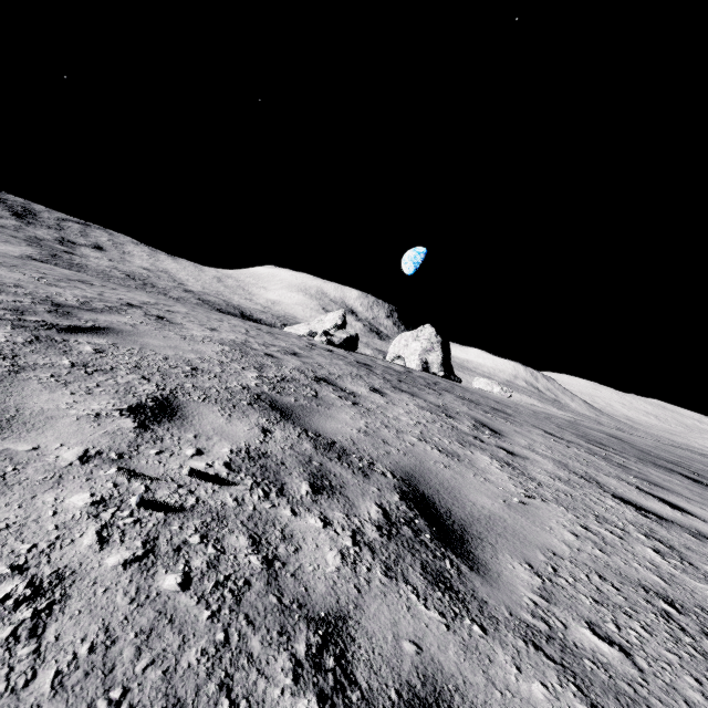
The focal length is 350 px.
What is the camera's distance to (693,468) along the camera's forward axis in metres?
10.5

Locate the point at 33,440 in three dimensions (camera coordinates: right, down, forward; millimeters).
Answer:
(-1482, 402, 1638)

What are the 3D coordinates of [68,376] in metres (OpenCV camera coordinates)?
(-2.01, 0.16, 2.49)

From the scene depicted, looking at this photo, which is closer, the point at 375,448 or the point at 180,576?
the point at 180,576

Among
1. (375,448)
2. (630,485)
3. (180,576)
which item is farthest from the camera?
(630,485)

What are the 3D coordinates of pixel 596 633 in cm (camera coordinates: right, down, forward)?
(109, 126, 159)

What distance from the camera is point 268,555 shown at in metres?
1.40

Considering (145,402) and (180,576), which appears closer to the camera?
(180,576)

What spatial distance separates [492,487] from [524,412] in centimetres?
1071

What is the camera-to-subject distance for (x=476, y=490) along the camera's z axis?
2.89m

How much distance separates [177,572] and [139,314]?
6702 millimetres

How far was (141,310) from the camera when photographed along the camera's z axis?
7.46 m

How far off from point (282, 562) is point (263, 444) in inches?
44.3

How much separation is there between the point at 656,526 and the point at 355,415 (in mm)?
3095

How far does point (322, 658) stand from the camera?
1.05 meters

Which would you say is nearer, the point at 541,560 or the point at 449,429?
the point at 541,560

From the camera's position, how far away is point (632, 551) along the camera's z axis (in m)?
2.62

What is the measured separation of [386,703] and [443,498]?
1.63 meters

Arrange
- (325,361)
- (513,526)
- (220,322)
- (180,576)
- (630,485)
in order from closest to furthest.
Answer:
(180,576), (513,526), (630,485), (325,361), (220,322)

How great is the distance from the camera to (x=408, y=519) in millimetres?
2061

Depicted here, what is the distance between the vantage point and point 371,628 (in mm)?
1216

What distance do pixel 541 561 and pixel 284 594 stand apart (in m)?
1.63

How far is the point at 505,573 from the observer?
1.83 metres
